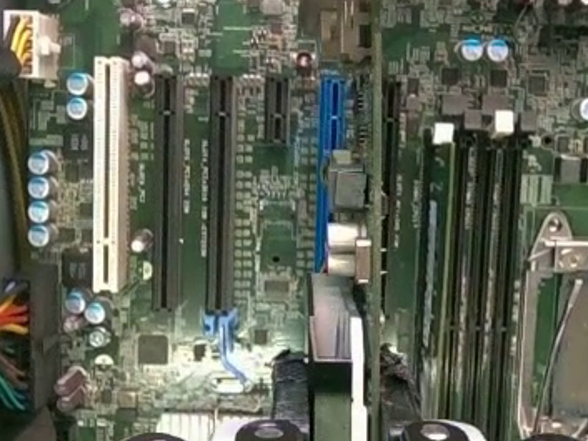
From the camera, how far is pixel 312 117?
246 mm

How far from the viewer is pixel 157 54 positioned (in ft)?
0.80

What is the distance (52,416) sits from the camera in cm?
26.1

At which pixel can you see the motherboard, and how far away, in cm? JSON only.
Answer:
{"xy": [185, 333], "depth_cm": 25.8}

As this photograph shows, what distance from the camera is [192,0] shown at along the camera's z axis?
24.0 cm

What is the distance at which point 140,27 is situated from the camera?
0.24 meters

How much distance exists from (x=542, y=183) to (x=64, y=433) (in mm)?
209

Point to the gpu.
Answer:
[337,350]

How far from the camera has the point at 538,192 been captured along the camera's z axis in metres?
0.25

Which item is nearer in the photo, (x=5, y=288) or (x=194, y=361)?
(x=5, y=288)

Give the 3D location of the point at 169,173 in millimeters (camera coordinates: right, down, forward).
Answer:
(-47, -18, 249)

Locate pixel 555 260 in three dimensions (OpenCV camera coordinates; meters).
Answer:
(0.100, 0.015, 0.250)

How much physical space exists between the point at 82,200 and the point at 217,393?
9.1 centimetres

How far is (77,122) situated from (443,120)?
0.453 feet

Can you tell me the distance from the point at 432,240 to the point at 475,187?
0.03 meters

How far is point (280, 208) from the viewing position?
25.1cm

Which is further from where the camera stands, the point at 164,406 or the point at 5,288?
the point at 164,406

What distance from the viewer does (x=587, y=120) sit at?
24.0 centimetres
